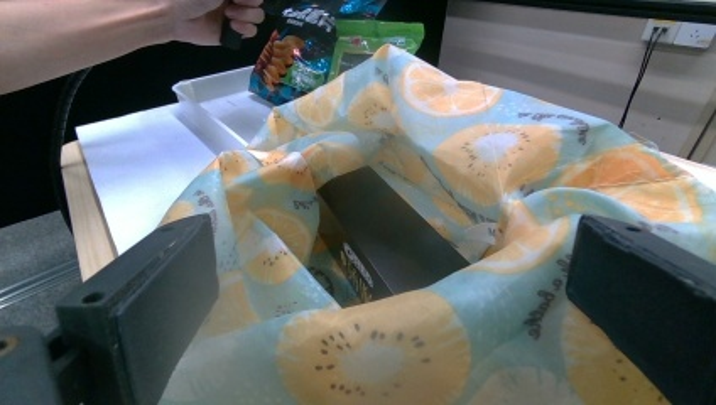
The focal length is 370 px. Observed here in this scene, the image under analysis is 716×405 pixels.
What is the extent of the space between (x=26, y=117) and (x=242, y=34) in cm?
103.7

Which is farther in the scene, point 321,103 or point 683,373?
point 321,103

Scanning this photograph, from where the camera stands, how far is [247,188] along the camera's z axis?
0.20m

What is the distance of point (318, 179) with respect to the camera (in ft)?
0.80

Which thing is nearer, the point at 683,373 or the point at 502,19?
the point at 683,373

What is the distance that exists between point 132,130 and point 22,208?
106.5cm

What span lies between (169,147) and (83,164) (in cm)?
10.6

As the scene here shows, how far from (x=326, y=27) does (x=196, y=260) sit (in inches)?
18.36

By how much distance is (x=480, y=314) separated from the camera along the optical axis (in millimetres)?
98

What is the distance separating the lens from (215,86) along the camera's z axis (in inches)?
22.52

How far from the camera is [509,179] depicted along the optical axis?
14.7cm

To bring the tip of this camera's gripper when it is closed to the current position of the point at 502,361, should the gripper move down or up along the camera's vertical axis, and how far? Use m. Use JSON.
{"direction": "down", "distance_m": 0.039}

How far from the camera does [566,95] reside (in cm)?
142.6

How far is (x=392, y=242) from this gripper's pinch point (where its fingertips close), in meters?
0.10

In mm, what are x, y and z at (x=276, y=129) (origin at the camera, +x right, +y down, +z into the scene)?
(-59, -53, 265)

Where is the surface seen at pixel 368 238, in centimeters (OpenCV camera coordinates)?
(0.7, 2.1, 21.1)

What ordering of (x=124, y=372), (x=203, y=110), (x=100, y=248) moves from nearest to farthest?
(x=124, y=372) < (x=100, y=248) < (x=203, y=110)

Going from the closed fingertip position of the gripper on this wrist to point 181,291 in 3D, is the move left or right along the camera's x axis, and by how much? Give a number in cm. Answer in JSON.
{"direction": "left", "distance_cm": 4.4}

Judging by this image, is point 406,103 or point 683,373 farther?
point 406,103

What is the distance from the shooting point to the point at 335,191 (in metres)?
0.24

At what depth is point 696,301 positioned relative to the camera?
0.06 metres

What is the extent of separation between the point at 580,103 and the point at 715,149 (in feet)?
1.40

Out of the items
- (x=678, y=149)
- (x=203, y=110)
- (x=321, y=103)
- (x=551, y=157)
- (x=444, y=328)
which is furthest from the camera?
(x=678, y=149)

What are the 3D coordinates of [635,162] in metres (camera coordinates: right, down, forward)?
(0.087, -0.012, 0.114)

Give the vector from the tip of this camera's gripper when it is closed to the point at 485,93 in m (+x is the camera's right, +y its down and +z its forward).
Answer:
(0.054, -0.060, 0.067)

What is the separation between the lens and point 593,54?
51.33 inches

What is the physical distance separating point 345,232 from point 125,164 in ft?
1.12
